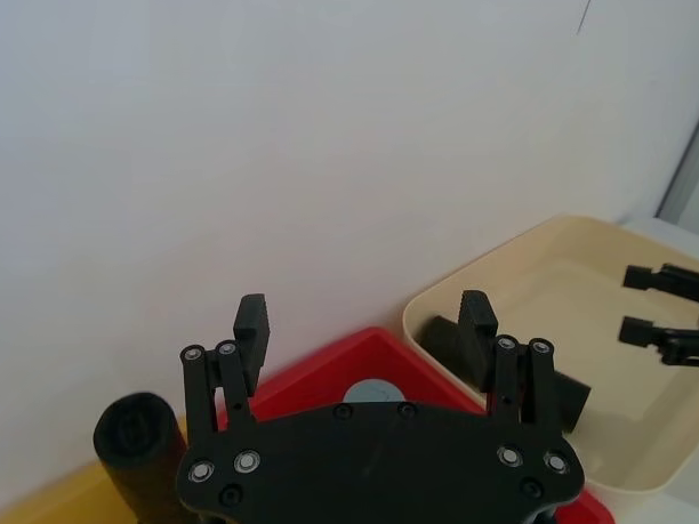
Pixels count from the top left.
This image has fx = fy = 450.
Give me the depth of point x=304, y=58. Give it in mm. Digits only.

271

How far is point x=623, y=97 from where the picture was taken? Give it in mm. Digits only.

581

Which is closest to the camera between point x=414, y=467 and point x=18, y=336?

point x=414, y=467

Depth estimate for point x=672, y=252, please. Give it in mm. Digits only.

584

Need the farther of point x=181, y=198 and point x=490, y=53 from the camera.

point x=490, y=53

